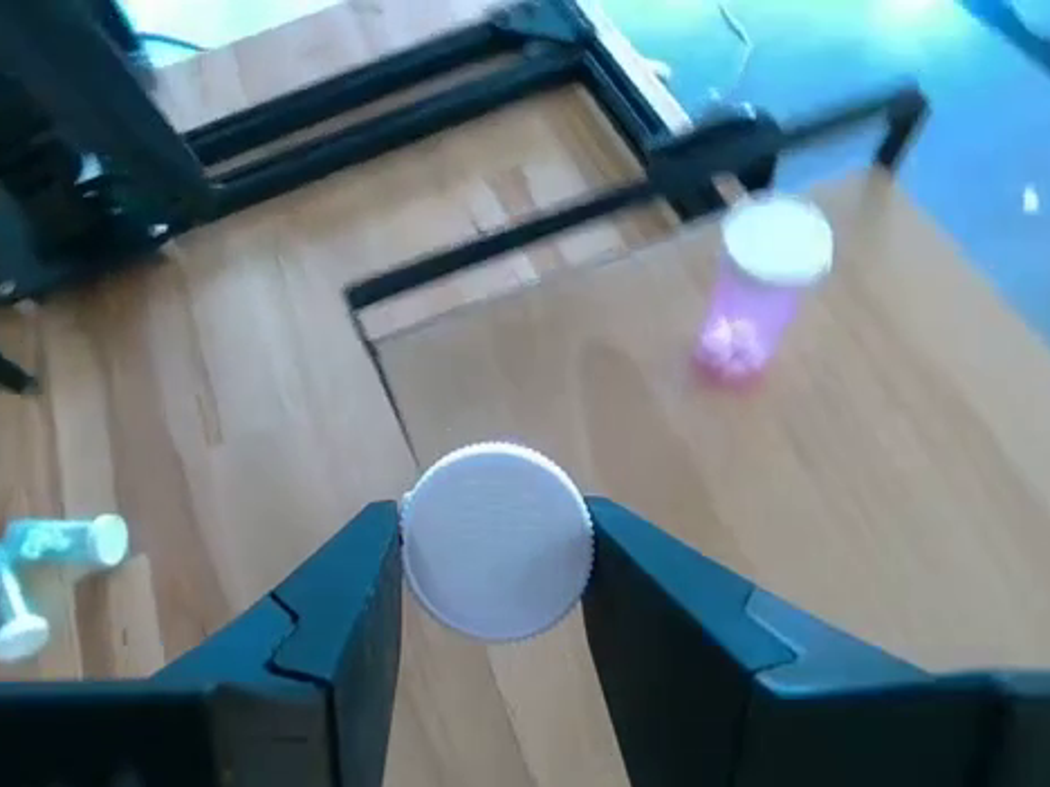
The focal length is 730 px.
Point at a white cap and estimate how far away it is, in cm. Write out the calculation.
Position in the image: (496, 530)
Edge pixels: (498, 445), (498, 640)
Span in the image = 640 - 445 = 195 px
Real span ≈ 2.7 cm
Depth = focal length * real span / span in the image = 730 * 2.7 / 195 = 10.1 cm
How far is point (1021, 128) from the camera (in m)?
1.47
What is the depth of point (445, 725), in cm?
33.7
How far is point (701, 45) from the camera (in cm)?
174.0
